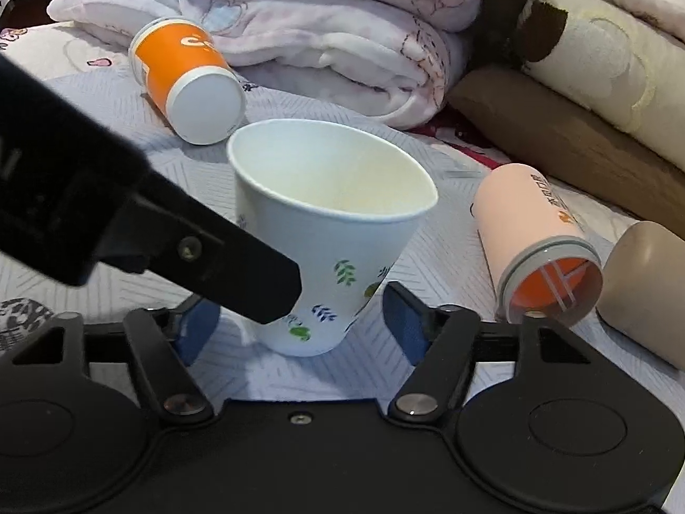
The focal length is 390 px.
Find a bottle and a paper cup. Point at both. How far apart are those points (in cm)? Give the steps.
Bottle: pixel (536, 242), depth ≈ 17.2 cm
Paper cup: pixel (331, 237), depth ≈ 11.4 cm
Difference in the image plane ≈ 11.1 cm
Depth difference = 17.2 − 11.4 = 5.8 cm
Straight-line distance = √(difference in the image plane² + depth difference²) = √(11.1² + 5.8²) = 12.5 cm
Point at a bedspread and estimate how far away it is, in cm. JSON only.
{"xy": [351, 371], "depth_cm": 15.7}
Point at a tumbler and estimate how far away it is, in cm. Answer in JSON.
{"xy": [187, 81], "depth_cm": 26.2}
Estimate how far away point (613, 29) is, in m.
0.329
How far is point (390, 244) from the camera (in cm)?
12.0
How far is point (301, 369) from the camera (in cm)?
15.4
